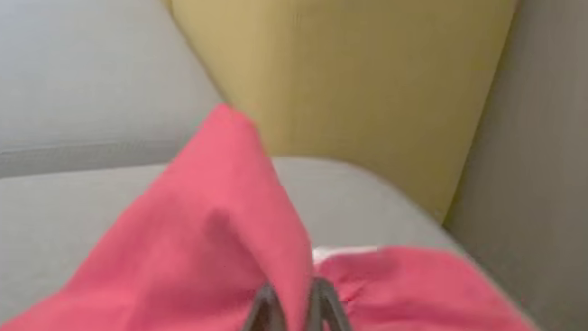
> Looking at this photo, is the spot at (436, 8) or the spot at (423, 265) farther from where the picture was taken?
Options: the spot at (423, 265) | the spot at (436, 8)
the spot at (436, 8)
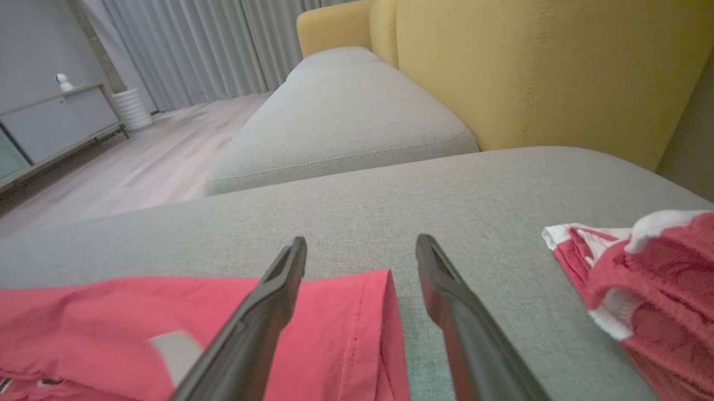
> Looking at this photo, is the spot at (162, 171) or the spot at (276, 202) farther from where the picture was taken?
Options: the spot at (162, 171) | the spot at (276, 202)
the spot at (162, 171)
